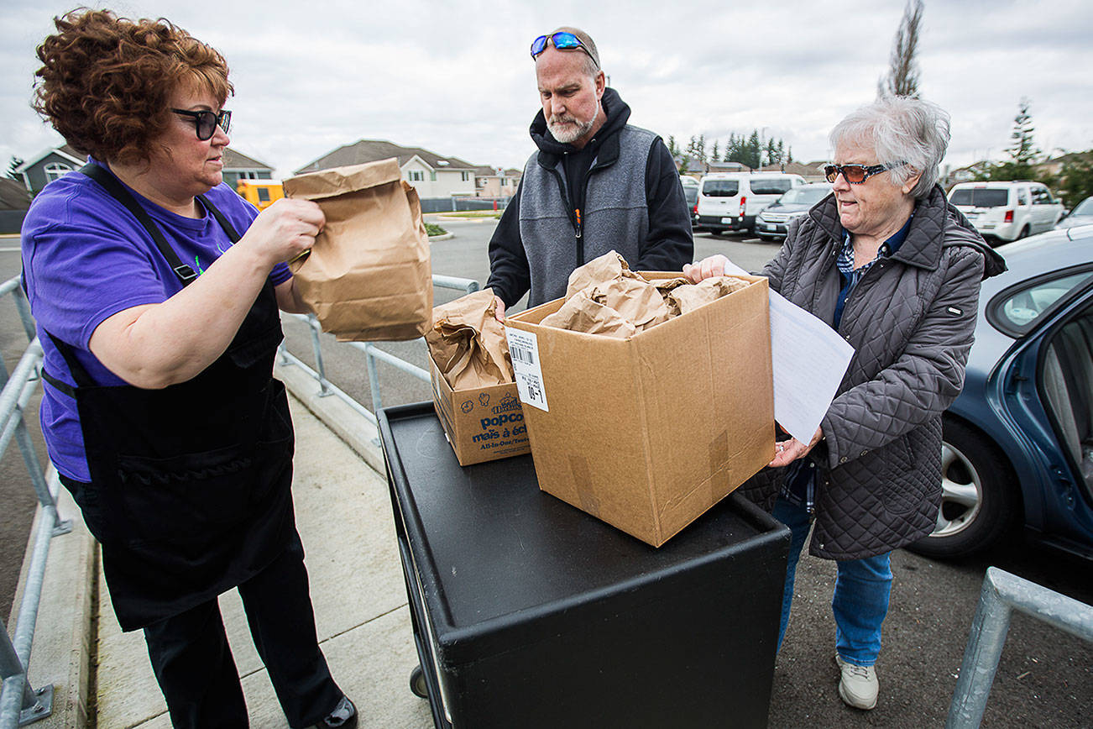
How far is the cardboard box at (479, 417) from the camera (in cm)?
141.5
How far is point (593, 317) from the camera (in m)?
1.04
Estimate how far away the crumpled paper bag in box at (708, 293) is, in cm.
112.5
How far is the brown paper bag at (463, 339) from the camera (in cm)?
138.0
